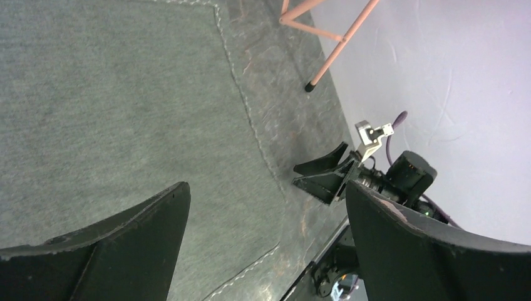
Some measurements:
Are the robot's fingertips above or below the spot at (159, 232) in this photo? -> Above.
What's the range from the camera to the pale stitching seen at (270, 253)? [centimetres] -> 50.7 cm.
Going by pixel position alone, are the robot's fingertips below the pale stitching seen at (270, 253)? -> No.
